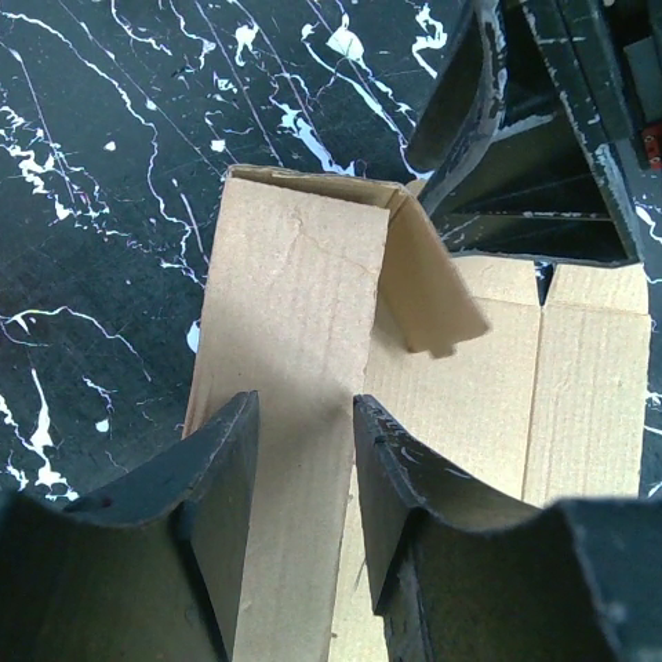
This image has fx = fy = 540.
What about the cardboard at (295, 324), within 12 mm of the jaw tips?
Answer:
No.
